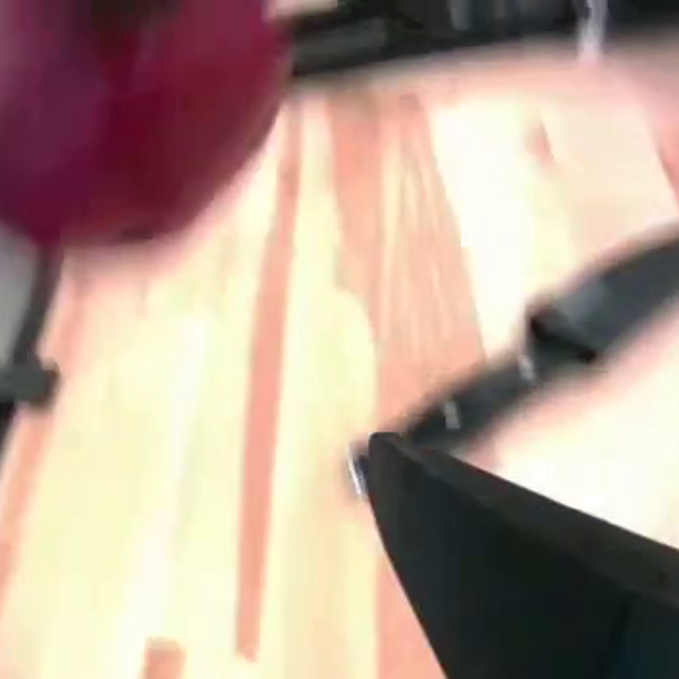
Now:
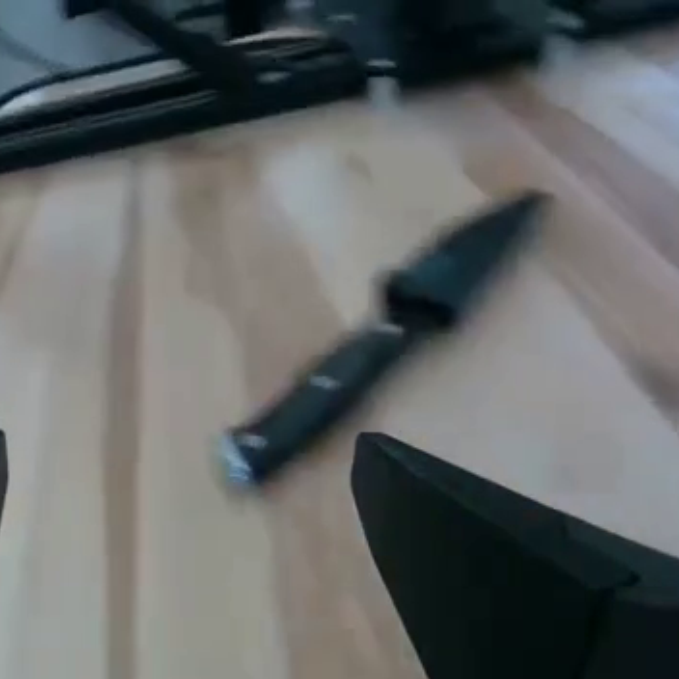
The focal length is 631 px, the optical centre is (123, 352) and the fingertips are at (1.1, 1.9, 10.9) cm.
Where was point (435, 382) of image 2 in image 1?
[564, 425]
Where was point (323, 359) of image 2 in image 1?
[456, 386]
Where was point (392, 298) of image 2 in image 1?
[535, 330]
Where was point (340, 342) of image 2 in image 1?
[477, 369]
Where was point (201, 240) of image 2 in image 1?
[355, 221]
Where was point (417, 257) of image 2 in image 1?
[574, 283]
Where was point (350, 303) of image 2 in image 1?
[499, 326]
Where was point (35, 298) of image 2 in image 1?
[190, 266]
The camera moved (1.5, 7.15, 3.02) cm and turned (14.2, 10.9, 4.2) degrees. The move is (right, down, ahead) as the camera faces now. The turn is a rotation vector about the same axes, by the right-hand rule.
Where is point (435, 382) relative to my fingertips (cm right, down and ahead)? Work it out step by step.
In image 1: (564, 425)
Lens distortion: small
With the camera's turn undone = (564, 425) rotated by (-14.2, -10.9, -4.2) degrees = (431, 547)
Parallax in y = 547 - 382 = 165 px
Pixels from centre = 547 - 352 = 195 px
Depth = (focal length · move down - pixels from centre · move ahead) / parallax = (631 · 7.15 - 195 · 3.02) / 165 = (4511.65 - 588.9) / 165 = 3922.75 / 165 = 23.8 cm
Right of the camera = (x - centre x) · depth / focal length = (435 - 123) · 23.8 / 631 = 11.8 cm
Down from the camera = (y - centre y) · depth / focal length = (382 - 352) · 23.8 / 631 = 1.1 cm
From the fingertips = (right, down, depth) - fingertips = (11.8, 1.1, 23.8) - (1.1, 1.9, 10.9) = (10.7, -0.8, 12.9) cm
Between the fingers? no
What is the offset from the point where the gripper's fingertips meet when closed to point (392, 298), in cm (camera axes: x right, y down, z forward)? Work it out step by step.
In image 1: (535, 330)
Lens distortion: small
With the camera's turn undone = (535, 330) rotated by (-14.2, -10.9, -4.2) degrees = (389, 459)
Parallax in y = 459 - 298 = 161 px
Pixels from centre = 459 - 352 = 107 px
Depth = (focal length · move down - pixels from centre · move ahead) / parallax = (631 · 7.15 - 107 · 3.02) / 161 = (4511.65 - 323.14) / 161 = 4188.51 / 161 = 26.0 cm
Right of the camera = (x - centre x) · depth / focal length = (392 - 123) · 26.0 / 631 = 11.1 cm
Down from the camera = (y - centre y) · depth / focal length = (298 - 352) · 26.0 / 631 = -2.2 cm
From the fingertips = (right, down, depth) - fingertips = (11.1, -2.2, 26.0) - (1.1, 1.9, 10.9) = (10.0, -4.1, 15.1) cm
Between the fingers? no
